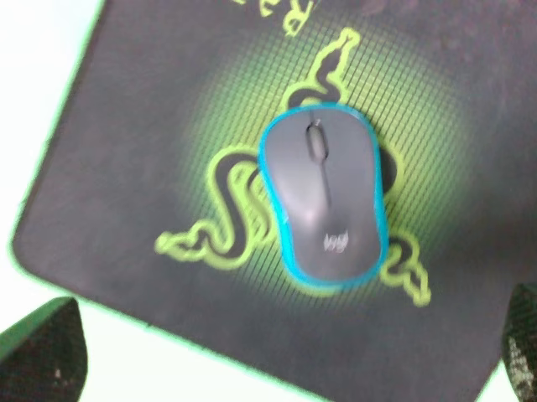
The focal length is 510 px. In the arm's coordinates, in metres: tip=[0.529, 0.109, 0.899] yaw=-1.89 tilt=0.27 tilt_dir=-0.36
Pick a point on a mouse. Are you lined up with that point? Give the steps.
Mouse: pixel (326, 197)
Where the gripper would land: (275, 229)
Error right in the image ~ 0.024 m
Error up in the image ~ 0.016 m
Image right, in the arm's axes = (cos(yaw), sin(yaw)) = (cos(-1.89), sin(-1.89)) = (-0.314, -0.949)
Image up, in the arm's axes = (-sin(yaw), cos(yaw)) = (0.949, -0.314)
Move = error right * image right + error up * image up = 0.024 * (-0.314, -0.949) + 0.016 * (0.949, -0.314) = (0.008, -0.028) m
Goal = tip + move = (0.529, 0.109) + (0.008, -0.028) = (0.537, 0.081) m
Length of the move = sqrt(0.008**2 + (-0.028)**2) = 0.029 m
Lined up (within 0.02 m)? 0.029 >= 0.02, so no
